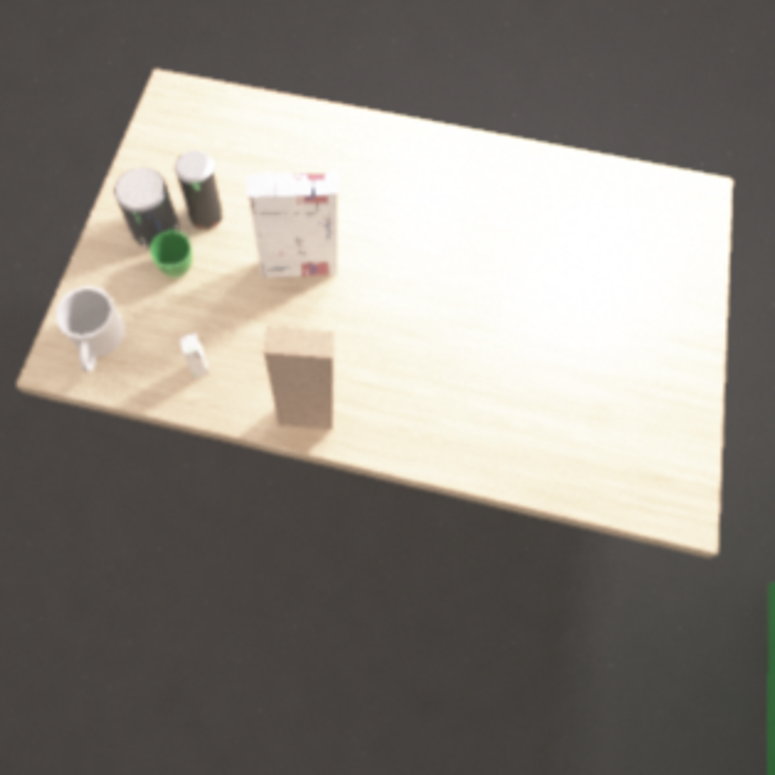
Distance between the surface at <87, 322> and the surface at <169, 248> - 6.2 inches
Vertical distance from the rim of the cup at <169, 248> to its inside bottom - 1.9 inches
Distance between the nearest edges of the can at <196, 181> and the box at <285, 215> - 3.4 inches
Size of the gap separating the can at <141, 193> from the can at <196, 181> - 0.6 inches
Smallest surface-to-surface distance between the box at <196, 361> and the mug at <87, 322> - 4.1 inches
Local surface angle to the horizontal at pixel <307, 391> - 90°
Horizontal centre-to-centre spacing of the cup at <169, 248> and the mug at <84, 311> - 5.9 inches
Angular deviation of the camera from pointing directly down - 20°
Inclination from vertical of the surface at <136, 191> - 90°
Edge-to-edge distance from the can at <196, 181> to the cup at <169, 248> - 1.5 inches
